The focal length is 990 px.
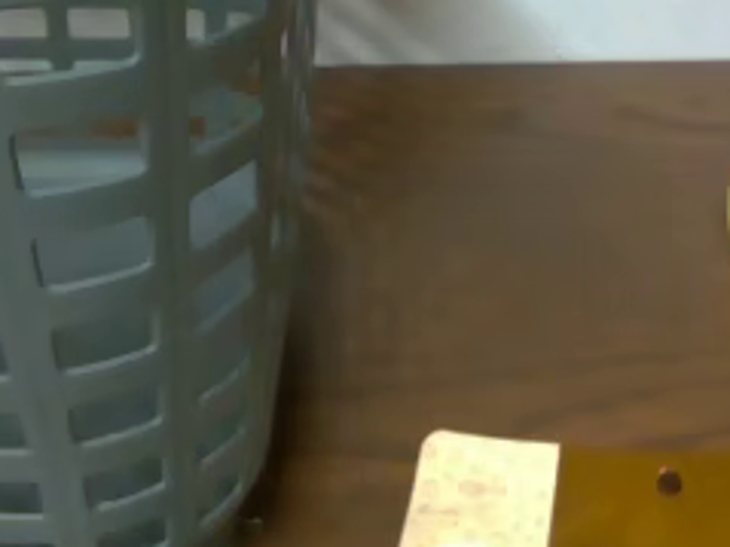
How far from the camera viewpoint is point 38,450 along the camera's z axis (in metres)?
0.227

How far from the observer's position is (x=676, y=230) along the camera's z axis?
17.94 inches

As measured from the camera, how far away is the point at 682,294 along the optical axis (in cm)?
41.5

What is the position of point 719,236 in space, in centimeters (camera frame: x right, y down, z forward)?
(16.0, -1.7, 45.0)

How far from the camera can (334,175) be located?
0.503 meters

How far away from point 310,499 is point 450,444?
49 mm

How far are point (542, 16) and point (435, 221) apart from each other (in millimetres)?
206

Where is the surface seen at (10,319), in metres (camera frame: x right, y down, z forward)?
(-0.072, 0.009, 0.201)

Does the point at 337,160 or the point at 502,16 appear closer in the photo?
the point at 337,160

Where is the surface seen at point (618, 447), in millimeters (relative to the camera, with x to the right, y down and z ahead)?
(86, 59, 344)

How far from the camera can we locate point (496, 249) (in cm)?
44.5

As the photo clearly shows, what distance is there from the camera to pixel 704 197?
481 millimetres

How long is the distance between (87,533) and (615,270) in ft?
0.859

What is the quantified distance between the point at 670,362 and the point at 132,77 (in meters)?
0.265

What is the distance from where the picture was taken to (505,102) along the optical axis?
0.569 metres

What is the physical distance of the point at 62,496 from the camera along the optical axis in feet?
0.780

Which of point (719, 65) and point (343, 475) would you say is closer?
point (343, 475)

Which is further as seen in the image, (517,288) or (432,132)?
(432,132)

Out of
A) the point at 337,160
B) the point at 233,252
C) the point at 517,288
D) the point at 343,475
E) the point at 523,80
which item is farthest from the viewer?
the point at 523,80

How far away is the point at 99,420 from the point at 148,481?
0.031 metres

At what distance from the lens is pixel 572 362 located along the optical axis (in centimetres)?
38.1

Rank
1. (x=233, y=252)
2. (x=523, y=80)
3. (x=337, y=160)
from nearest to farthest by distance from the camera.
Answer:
(x=233, y=252), (x=337, y=160), (x=523, y=80)

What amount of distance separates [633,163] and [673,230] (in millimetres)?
65
